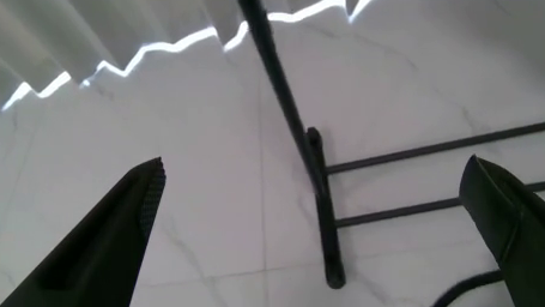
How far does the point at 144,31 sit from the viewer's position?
1328mm

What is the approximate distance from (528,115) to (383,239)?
0.457 m

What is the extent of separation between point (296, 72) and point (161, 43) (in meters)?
0.510

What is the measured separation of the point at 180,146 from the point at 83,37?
52.1 cm

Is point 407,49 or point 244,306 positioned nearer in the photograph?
point 244,306

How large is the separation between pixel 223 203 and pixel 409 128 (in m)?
0.499

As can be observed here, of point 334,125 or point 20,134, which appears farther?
point 20,134

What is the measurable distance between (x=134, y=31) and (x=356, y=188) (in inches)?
35.93

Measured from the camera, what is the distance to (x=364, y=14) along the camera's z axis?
1.213 meters

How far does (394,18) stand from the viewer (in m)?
1.173

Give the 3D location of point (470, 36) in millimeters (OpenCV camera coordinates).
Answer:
(541, -319, 1069)

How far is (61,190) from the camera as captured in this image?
3.796 feet

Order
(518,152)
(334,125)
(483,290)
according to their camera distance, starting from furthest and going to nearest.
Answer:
(334,125) > (518,152) > (483,290)

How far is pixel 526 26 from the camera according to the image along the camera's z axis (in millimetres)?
1038

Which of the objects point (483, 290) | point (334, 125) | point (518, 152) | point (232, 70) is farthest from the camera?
point (232, 70)

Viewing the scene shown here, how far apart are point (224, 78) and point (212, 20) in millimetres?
182

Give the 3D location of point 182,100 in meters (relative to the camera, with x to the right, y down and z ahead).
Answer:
(-0.277, -0.163, 1.222)

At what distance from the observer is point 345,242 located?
2.756 feet

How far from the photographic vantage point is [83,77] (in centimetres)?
137.7

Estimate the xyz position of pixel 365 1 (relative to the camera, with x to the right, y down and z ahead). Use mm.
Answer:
(290, -468, 1228)

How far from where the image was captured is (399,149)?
0.937 m

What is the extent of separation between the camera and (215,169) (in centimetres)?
104.6

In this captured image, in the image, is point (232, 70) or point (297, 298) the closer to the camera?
point (297, 298)
